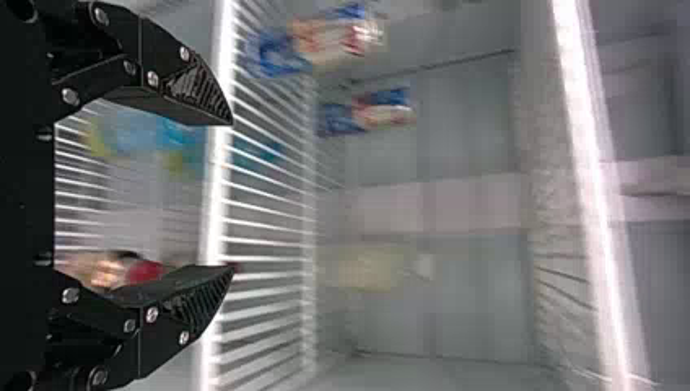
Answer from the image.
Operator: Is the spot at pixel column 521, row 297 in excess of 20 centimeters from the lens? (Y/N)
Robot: Y
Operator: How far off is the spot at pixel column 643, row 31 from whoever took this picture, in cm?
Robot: It's 48.4 centimeters away.
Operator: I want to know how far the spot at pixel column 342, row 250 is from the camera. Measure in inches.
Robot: It's roughly 19.7 inches from the lens.
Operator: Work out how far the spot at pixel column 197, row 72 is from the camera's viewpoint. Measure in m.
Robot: Maybe 0.150 meters.
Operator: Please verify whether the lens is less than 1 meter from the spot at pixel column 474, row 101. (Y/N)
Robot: Y
